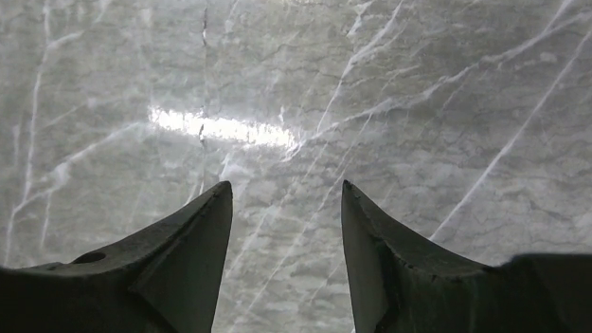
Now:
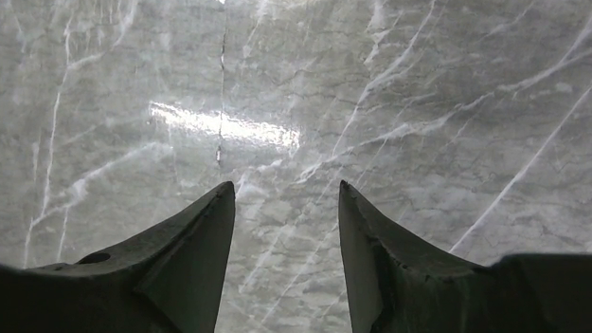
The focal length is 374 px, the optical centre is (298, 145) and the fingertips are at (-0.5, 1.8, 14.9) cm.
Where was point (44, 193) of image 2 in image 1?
[25, 178]
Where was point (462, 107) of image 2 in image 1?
[447, 80]
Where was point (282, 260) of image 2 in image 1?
[269, 242]
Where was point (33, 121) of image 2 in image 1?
[13, 104]
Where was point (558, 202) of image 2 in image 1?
[545, 176]
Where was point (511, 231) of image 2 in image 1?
[499, 207]
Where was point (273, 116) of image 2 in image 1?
[256, 92]
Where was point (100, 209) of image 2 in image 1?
[83, 193]
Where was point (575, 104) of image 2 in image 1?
[560, 74]
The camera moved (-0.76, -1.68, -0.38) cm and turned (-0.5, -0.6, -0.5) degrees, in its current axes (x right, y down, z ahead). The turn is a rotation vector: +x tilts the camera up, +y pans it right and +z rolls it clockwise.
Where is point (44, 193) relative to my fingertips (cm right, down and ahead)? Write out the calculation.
Match in image 1: (25, 178)
Lens distortion: small
Without the rotation = (25, 178) rotated by (0.5, 0.6, 0.5) degrees = (31, 172)
Shift in y = 172 - 193 = -21 px
Pixels from centre = 172 - 145 = 27 px
Depth = (focal length × move down - pixels from centre × move ahead) / shift = (374 × (-1.68) - 27 × (-0.38)) / (-21) = (-628.32 - (-10.26)) / (-21) = -618.06 / (-21) = 29.4 cm
Right of the camera ≈ -20.3 cm
Down from the camera ≈ 3.8 cm
From the fingertips = (right, down, depth) - fingertips = (-20.3, 3.8, 29.4) - (-0.5, 1.8, 14.9) = (-19.8, 2.0, 14.5) cm
Would closing now pinch that exact spot? no
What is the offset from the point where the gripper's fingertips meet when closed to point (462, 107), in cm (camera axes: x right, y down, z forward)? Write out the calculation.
Match in image 1: (447, 80)
Lens distortion: small
Without the rotation = (447, 80) rotated by (0.5, 0.6, 0.5) degrees = (452, 78)
Shift in y = 78 - 107 = -29 px
Pixels from centre = 78 - 145 = -67 px
Depth = (focal length × move down - pixels from centre × move ahead) / shift = (374 × (-1.68) - (-67) × (-0.38)) / (-29) = (-628.32 - 25.46) / (-29) = -653.78 / (-29) = 22.5 cm
Right of the camera = (x - centre x) × depth / focal length = (462 - 298) × 22.5 / 374 = 9.9 cm
Down from the camera = (y - centre y) × depth / focal length = (107 - 145) × 22.5 / 374 = -2.3 cm
From the fingertips = (right, down, depth) - fingertips = (9.9, -2.3, 22.5) - (-0.5, 1.8, 14.9) = (10.4, -4.1, 7.6) cm
Would closing now pinch that exact spot? no
